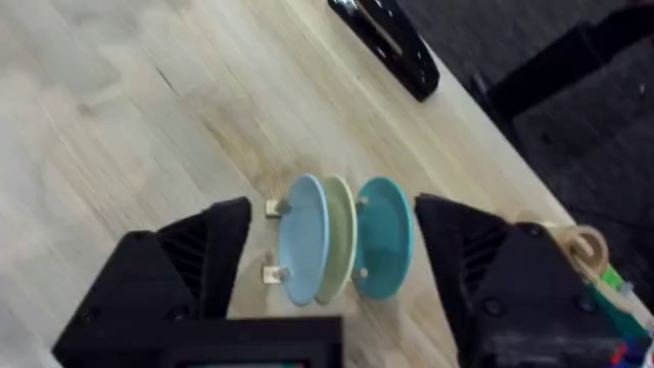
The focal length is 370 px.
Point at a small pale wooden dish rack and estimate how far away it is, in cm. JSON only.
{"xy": [272, 275], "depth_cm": 37.7}
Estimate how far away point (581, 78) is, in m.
1.20
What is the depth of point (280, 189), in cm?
41.5
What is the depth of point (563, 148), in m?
1.68
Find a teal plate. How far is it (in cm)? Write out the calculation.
Position in the image: (383, 235)
Edge pixels: (381, 299), (386, 177)
Apparent size = √((386 - 381)² + (299 - 177)²) = 122 px
Real size ≈ 11.0 cm
Depth = focal length · real size / apparent size = 370 · 11.0 / 122 = 33.4 cm
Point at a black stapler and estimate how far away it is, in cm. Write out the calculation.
Position in the image: (386, 43)
Edge pixels: (373, 53), (409, 19)
Apparent size = √((409 - 373)² + (53 - 19)²) = 50 px
Real size ≈ 6.0 cm
Depth = focal length · real size / apparent size = 370 · 6.0 / 50 = 44.4 cm
